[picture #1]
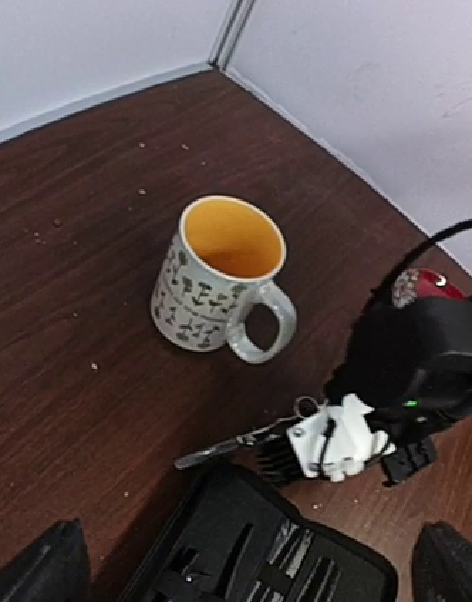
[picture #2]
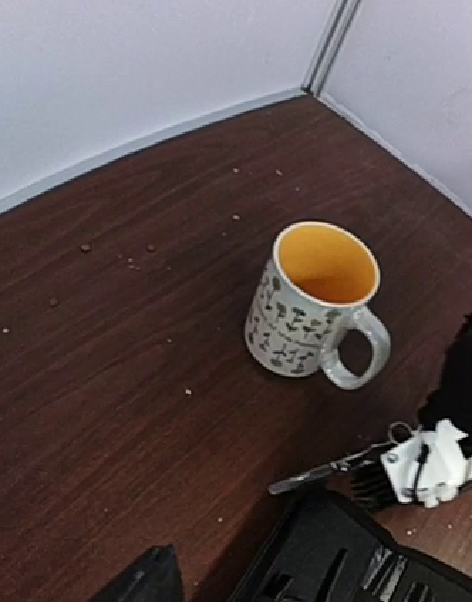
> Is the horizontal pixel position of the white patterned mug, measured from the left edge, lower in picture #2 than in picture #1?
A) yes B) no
B)
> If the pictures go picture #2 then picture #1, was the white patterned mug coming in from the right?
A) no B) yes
B)
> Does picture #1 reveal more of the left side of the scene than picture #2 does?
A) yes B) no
B)
